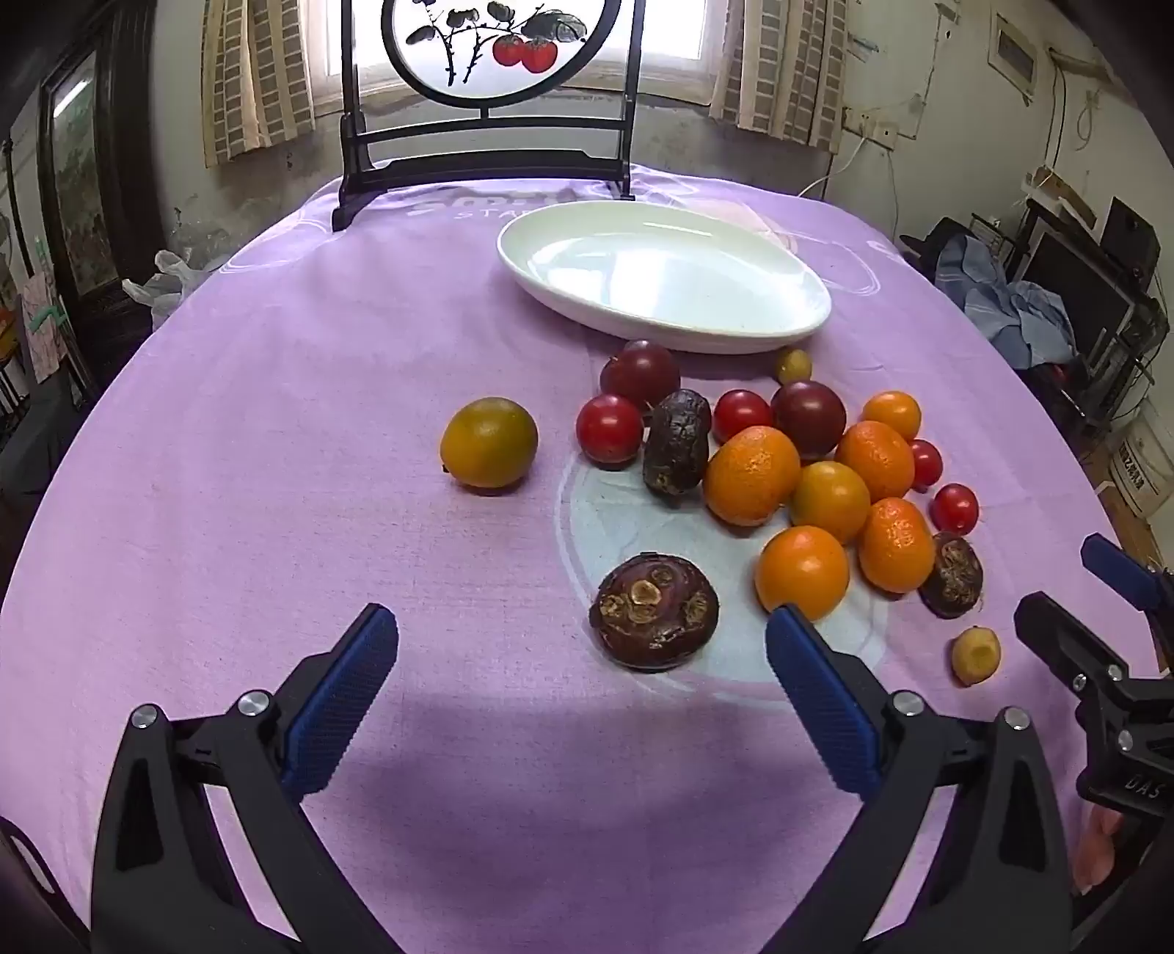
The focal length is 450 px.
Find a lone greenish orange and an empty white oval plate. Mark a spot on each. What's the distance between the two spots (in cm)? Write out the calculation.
Lone greenish orange: pixel (489, 442), depth: about 17.4 cm
Empty white oval plate: pixel (664, 275), depth: about 32.9 cm
Gap in the image plane: about 18.1 cm
Depth gap = 32.9 - 17.4 = 15.5 cm
Total distance = sqrt(gap in the image plane^2 + depth gap^2) = sqrt(18.1^2 + 15.5^2) = 23.8 cm
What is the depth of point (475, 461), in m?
0.175
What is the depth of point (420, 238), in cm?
36.1
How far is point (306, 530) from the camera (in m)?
0.172
